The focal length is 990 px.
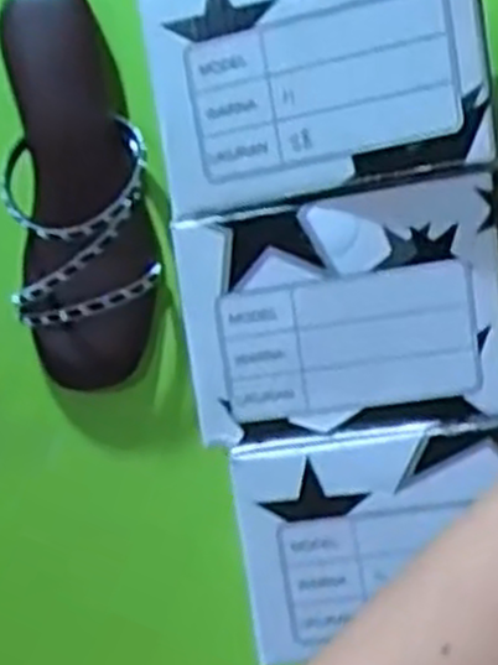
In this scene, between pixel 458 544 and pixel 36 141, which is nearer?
pixel 458 544

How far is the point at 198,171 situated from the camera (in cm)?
38.0

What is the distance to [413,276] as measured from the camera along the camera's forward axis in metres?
0.374

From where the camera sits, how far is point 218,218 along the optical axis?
0.375m

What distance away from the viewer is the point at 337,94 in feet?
1.204

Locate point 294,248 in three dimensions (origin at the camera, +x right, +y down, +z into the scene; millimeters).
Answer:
(17, -31, 375)

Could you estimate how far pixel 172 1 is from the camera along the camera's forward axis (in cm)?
37.2

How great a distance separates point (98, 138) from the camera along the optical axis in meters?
0.646

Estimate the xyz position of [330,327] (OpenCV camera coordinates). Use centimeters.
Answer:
(3.0, -0.2, 38.0)

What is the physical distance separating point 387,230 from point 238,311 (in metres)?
0.062

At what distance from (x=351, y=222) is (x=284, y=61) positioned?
62 mm

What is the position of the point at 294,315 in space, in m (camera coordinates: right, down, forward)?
(0.017, -0.006, 0.378)

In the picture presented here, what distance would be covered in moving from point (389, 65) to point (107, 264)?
29.1 cm

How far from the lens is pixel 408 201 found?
37.0 cm

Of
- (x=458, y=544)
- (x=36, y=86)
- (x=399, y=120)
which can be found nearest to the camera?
(x=458, y=544)

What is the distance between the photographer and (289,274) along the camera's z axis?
14.79 inches

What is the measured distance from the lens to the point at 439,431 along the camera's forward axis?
1.223 ft

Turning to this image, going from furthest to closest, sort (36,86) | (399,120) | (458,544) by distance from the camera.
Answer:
(36,86), (399,120), (458,544)

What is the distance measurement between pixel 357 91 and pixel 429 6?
35 mm

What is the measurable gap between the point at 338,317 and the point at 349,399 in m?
0.032

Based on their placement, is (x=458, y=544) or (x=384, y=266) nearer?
(x=458, y=544)

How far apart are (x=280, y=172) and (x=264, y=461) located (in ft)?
0.351

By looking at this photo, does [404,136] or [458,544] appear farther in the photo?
[404,136]
